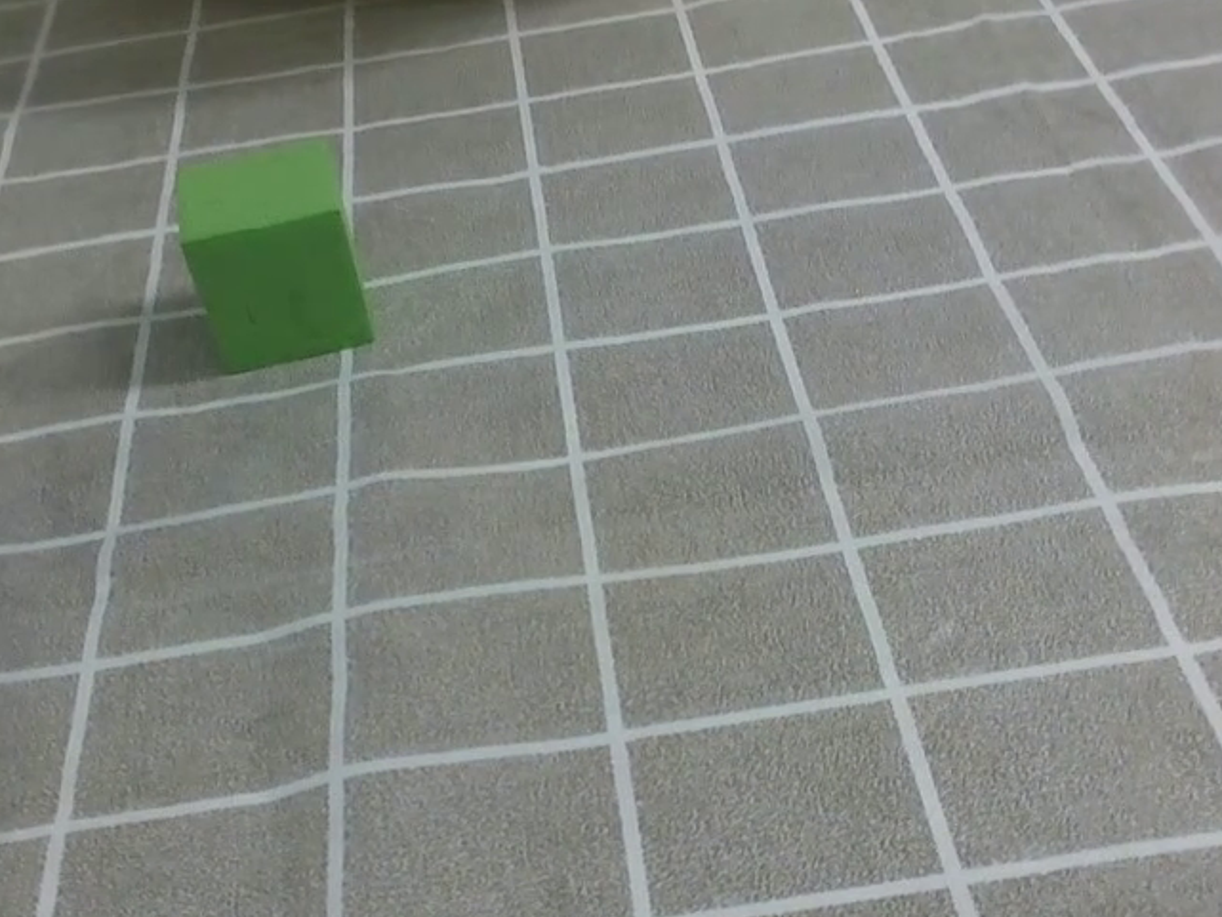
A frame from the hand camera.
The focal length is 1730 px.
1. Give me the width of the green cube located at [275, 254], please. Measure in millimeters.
35 mm
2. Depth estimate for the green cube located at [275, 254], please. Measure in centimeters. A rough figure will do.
It's 37 cm away.
